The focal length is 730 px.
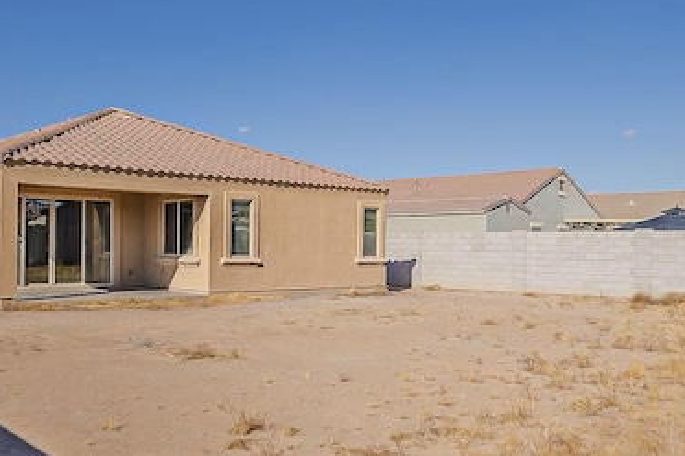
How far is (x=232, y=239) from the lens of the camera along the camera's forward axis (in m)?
18.6

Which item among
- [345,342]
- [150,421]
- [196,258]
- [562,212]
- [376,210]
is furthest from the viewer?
[562,212]

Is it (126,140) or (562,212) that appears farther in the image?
(562,212)

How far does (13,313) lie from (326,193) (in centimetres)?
932

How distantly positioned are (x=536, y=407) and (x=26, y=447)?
467cm

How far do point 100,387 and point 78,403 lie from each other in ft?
2.63

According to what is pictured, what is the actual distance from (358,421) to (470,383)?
226 cm

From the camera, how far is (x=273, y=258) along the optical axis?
19.4m

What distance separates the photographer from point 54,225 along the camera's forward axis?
17396mm

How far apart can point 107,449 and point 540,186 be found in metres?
35.0

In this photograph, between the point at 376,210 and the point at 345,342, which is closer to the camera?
the point at 345,342

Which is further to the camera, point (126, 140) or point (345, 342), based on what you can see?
point (126, 140)

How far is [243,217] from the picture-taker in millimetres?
18850

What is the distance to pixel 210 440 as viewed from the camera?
19.4ft

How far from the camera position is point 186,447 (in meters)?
5.71

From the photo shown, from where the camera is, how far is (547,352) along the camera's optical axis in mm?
10912

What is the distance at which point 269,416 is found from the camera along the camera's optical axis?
674cm

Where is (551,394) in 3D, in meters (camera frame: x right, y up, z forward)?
(2.25, -1.80, 7.92)

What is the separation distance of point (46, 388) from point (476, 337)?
724 centimetres

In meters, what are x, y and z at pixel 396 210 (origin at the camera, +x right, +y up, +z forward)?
(2.76, 0.88, 37.73)

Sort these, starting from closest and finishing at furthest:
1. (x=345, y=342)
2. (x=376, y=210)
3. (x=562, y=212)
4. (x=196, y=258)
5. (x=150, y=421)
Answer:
(x=150, y=421)
(x=345, y=342)
(x=196, y=258)
(x=376, y=210)
(x=562, y=212)

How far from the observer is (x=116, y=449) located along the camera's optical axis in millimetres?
5592

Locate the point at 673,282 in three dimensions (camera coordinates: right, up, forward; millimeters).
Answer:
(9099, -1510, 20460)
